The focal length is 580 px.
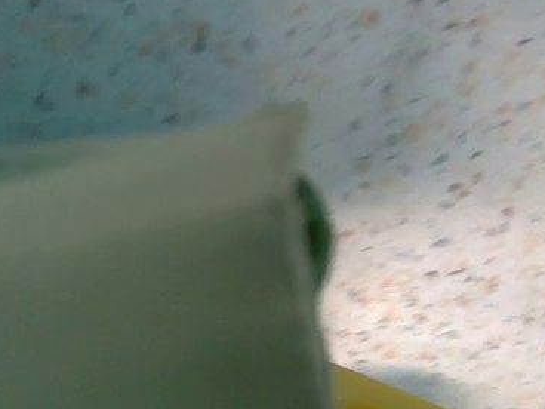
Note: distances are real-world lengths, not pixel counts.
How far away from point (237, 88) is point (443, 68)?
0.038 meters

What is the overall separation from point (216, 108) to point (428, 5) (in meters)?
0.040

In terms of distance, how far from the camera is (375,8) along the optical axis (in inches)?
3.75

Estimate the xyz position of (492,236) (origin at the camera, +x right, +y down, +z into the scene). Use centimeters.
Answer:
(4.7, 0.7, 12.9)

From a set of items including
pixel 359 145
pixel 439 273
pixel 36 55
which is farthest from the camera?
pixel 439 273

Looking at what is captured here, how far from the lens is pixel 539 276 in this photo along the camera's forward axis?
0.457 ft

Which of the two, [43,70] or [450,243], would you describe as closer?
[43,70]

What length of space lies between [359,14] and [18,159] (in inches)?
2.42

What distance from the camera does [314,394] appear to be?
0.248ft

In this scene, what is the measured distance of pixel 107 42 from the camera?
87mm

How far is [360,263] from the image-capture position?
0.407 ft

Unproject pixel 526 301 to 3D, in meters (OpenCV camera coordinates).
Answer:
(0.059, 0.022, 0.143)

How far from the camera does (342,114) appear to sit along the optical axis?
4.11 inches

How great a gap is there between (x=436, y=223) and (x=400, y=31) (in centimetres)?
4.3

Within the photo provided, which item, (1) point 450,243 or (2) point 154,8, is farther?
(1) point 450,243

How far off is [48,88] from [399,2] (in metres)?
0.059

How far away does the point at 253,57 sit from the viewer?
95mm

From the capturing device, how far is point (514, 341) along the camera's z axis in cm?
14.9

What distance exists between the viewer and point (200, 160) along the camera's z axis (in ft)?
0.317

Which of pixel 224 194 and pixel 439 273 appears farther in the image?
pixel 439 273

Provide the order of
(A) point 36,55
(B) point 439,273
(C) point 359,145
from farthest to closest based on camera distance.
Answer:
(B) point 439,273
(C) point 359,145
(A) point 36,55

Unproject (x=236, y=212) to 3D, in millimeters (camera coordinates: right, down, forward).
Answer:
(-6, 1, 95)
